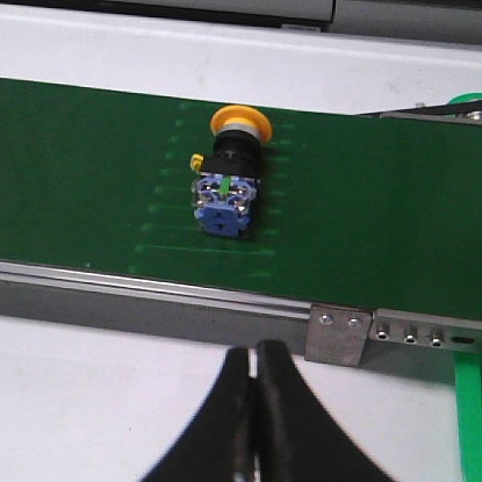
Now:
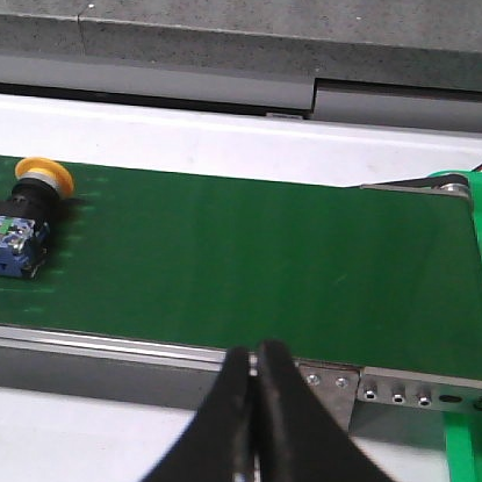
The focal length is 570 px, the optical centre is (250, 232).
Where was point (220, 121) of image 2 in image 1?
[232, 34]
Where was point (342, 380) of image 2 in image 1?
[354, 321]
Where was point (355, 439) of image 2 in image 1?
[366, 372]
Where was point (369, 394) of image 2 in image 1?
[382, 334]
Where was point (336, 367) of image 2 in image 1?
[349, 308]
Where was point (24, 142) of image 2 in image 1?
[28, 59]
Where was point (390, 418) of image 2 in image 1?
[401, 353]
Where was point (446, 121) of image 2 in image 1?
[476, 34]
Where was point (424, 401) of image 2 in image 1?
[436, 342]
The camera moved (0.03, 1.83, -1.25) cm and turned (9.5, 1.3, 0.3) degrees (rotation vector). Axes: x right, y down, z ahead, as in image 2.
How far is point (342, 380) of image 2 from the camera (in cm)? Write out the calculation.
In image 1: (354, 321)
Lens distortion: small
With the camera's turn undone = (354, 321) rotated by (-9.5, -1.3, -0.3) degrees = (345, 420)
Shift in y = 420 - 380 = 40 px
Pixels from centre = 420 - 232 = 188 px
Depth = (focal length · move down - pixels from centre · move ahead) / shift = (570 · 1.83 - 188 · (-1.25)) / 40 = (1043.1 - (-235)) / 40 = 1278.1 / 40 = 32.0 cm
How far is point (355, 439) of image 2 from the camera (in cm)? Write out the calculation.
In image 1: (366, 372)
Lens distortion: small
With the camera's turn undone = (366, 372) rotated by (-9.5, -1.3, -0.3) degrees = (360, 476)
Shift in y = 476 - 439 = 37 px
Pixels from centre = 476 - 232 = 244 px
Depth = (focal length · move down - pixels from centre · move ahead) / shift = (570 · 1.83 - 244 · (-1.25)) / 37 = (1043.1 - (-305)) / 37 = 1348.1 / 37 = 36.4 cm
